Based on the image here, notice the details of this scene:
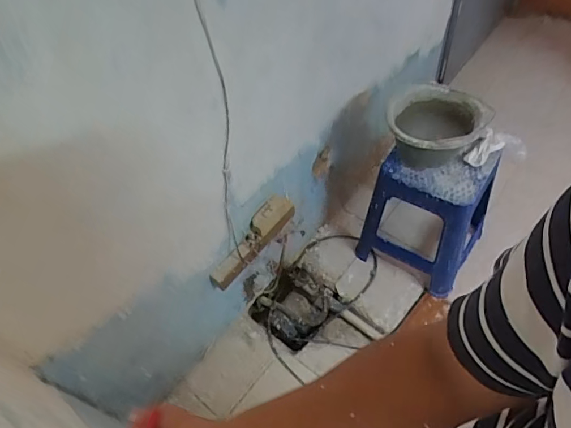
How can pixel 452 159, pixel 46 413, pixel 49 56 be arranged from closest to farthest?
pixel 49 56
pixel 46 413
pixel 452 159

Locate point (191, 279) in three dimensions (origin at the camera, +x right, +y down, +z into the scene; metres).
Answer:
(-0.244, 0.171, 1.156)

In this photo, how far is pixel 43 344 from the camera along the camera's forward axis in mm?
872

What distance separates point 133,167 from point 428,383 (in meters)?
0.739

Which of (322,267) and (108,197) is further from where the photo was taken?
(322,267)

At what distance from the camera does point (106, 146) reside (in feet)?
2.857

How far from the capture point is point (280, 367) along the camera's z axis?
1.447 m

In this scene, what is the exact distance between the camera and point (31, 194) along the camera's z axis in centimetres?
73.7

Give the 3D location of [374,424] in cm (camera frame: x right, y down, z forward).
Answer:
(8.2, 19.4, 41.5)

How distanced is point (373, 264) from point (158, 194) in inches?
34.02

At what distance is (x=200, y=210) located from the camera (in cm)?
108.8

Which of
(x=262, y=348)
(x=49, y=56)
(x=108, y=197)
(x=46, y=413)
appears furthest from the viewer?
(x=262, y=348)

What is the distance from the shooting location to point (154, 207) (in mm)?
1013

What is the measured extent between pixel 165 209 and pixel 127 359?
42.5 cm

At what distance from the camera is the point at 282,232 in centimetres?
145.7

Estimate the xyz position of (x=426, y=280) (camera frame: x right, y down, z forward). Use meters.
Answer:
(0.471, 0.222, 1.524)

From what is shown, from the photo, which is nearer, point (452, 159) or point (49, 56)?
point (49, 56)

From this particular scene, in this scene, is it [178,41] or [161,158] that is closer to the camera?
[178,41]

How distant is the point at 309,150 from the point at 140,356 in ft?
2.458

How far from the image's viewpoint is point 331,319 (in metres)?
1.511

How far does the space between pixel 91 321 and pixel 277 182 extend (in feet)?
2.088

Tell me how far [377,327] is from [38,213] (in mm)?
1118

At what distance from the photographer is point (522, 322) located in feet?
0.992
